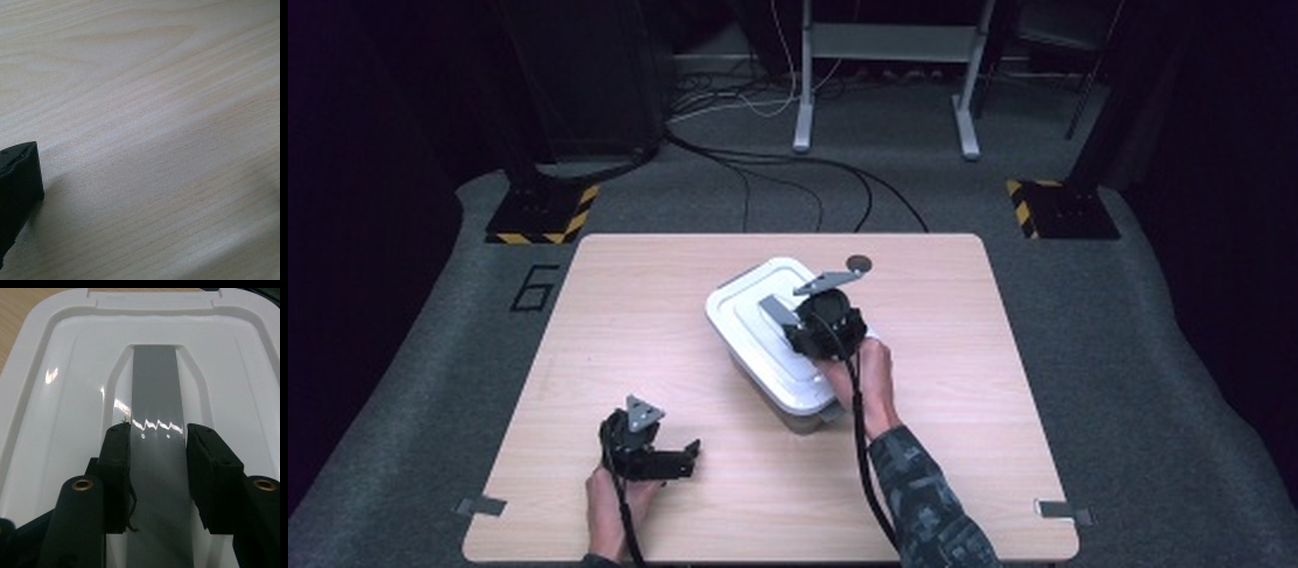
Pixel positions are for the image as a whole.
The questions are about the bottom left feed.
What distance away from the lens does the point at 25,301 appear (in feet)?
1.280

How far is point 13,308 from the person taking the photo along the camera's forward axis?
381mm

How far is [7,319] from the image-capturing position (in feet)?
1.207

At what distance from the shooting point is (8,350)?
0.334 meters
